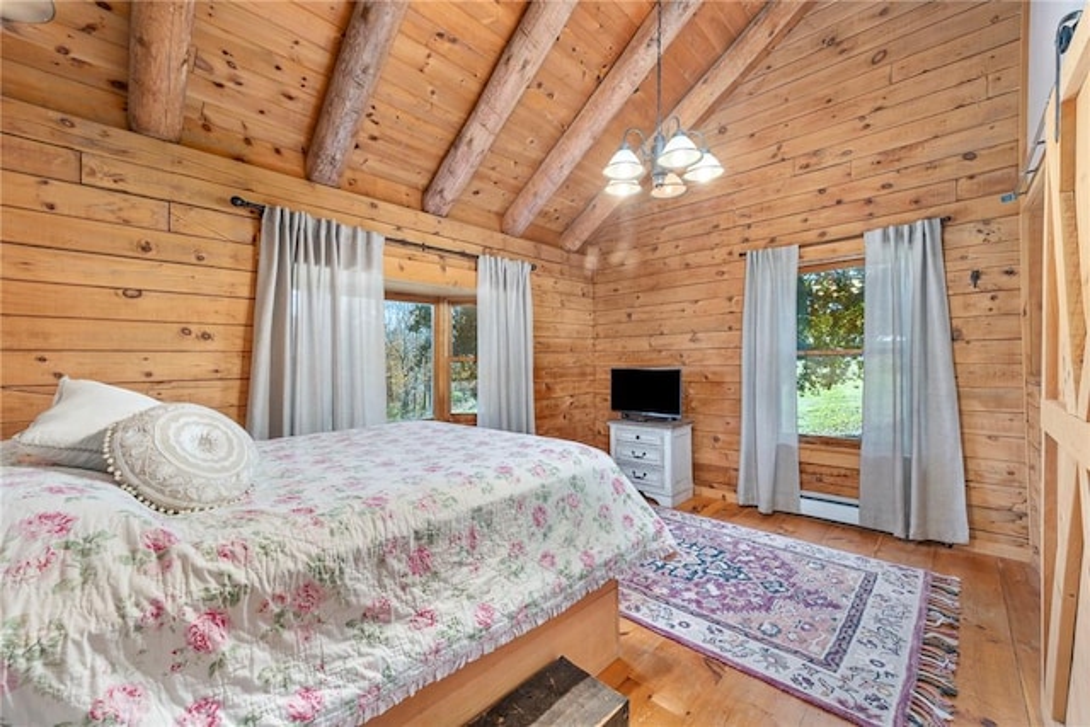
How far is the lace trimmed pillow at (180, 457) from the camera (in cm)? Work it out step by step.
Edge pixels: (103, 456), (258, 456)
Real size ~ 38.4 cm
Size in the image = 258 - 103 = 155 px
Focal length ~ 440 px
Distance = focal length * real size / size in the image = 440 * 38.4 / 155 = 109.0 cm
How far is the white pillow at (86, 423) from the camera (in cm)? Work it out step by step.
Edge pixels: (13, 449), (160, 401)
Real size ~ 41.1 cm
Size in the image = sqrt((160 - 13)**2 + (449 - 401)**2) = 155 px
Distance = focal length * real size / size in the image = 440 * 41.1 / 155 = 116.7 cm
